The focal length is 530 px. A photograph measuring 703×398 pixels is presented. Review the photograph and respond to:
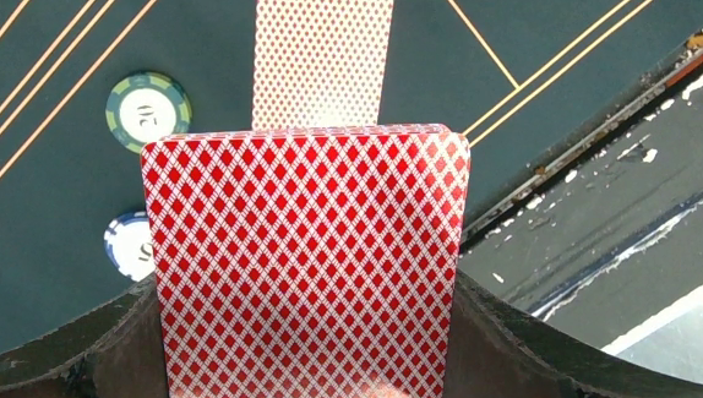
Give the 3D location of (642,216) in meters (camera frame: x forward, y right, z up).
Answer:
(0.311, 0.166, -0.010)

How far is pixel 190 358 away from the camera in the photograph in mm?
109

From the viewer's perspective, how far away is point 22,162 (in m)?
0.26

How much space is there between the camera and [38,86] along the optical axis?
24.8cm

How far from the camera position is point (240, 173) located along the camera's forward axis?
0.325 feet

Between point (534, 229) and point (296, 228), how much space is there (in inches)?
9.28

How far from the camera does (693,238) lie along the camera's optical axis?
12.50 inches

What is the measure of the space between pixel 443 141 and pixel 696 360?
350 mm

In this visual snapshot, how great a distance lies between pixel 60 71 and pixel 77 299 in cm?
13.3

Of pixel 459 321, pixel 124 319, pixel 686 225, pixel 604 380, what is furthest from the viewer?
pixel 686 225

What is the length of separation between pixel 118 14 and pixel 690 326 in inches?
14.88

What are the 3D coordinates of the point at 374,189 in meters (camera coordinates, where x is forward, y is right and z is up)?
(0.104, 0.004, 0.002)

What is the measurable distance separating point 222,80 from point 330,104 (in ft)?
0.18

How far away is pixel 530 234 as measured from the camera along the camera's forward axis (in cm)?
31.1

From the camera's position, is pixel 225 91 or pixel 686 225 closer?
pixel 225 91

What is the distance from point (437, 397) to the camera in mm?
124

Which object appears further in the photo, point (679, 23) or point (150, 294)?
point (679, 23)

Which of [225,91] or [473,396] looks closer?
[473,396]

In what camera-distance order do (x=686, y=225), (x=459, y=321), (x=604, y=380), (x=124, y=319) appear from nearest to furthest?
(x=604, y=380)
(x=124, y=319)
(x=459, y=321)
(x=686, y=225)

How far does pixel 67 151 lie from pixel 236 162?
0.677ft

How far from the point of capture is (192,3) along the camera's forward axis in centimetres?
24.0

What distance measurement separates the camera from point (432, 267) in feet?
0.37

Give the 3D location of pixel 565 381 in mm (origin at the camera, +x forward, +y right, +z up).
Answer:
(72, 28, -24)
